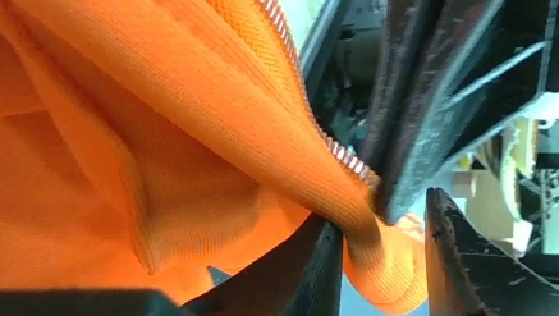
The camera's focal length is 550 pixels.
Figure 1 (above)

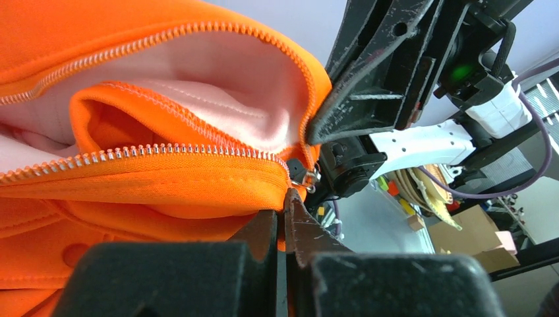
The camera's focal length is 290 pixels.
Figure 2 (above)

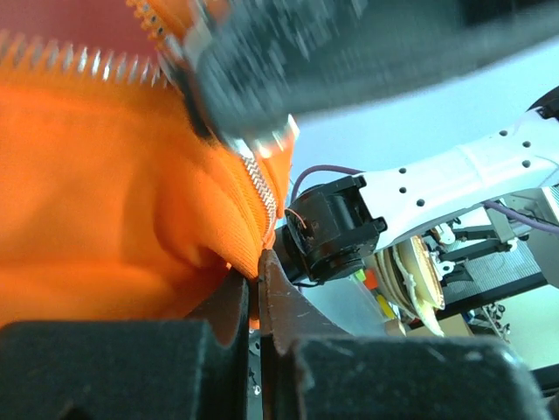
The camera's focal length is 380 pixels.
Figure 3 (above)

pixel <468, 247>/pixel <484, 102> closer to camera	pixel <484, 102>
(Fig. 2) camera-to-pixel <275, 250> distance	3.1 inches
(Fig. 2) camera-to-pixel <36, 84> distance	5.2 inches
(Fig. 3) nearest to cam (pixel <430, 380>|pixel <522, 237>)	pixel <430, 380>
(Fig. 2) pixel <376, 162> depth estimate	15.0 inches
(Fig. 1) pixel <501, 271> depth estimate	3.6 inches
